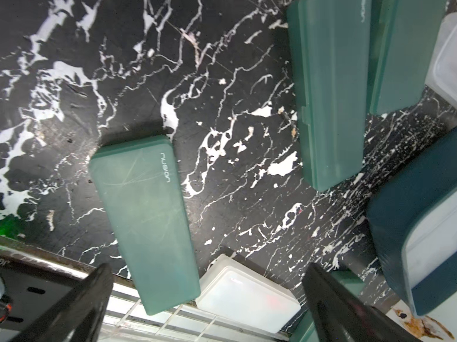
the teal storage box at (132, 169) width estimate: 7 centimetres
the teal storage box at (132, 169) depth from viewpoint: 16 centimetres
